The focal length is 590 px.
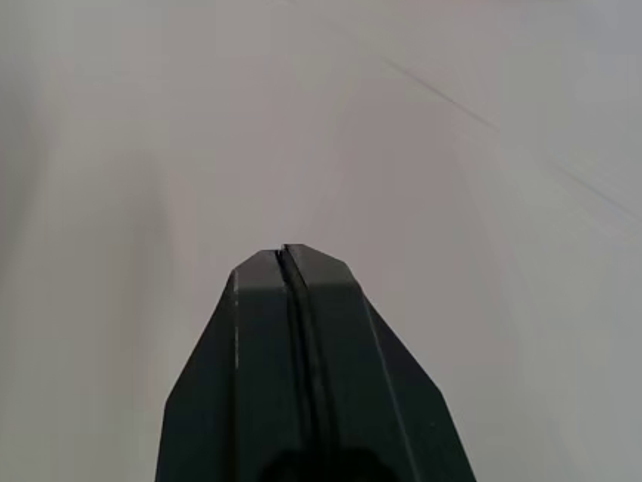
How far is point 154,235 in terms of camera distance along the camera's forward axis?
0.480 ft

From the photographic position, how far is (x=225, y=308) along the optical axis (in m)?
0.074

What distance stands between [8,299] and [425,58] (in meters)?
0.177

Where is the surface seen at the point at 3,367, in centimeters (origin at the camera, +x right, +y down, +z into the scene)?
(-6.6, 2.6, 11.6)

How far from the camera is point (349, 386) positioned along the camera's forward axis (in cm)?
6.3

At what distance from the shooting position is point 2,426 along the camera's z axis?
0.109 meters

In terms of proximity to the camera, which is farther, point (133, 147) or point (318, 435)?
point (133, 147)

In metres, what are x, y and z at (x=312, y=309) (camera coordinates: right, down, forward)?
(-0.001, 0.008, 0.070)

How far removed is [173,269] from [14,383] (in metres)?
0.045

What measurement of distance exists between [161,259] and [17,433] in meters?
0.052

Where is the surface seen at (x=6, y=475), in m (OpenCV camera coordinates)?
(-0.058, 0.043, 0.103)

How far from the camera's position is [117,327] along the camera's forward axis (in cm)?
12.9

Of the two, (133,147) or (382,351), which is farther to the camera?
(133,147)

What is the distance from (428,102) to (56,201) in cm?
13.6

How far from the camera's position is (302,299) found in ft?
0.234

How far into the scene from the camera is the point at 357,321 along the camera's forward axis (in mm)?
70

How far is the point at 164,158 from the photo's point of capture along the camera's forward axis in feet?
0.528

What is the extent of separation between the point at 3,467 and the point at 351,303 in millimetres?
79

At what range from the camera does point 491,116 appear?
22.4 cm
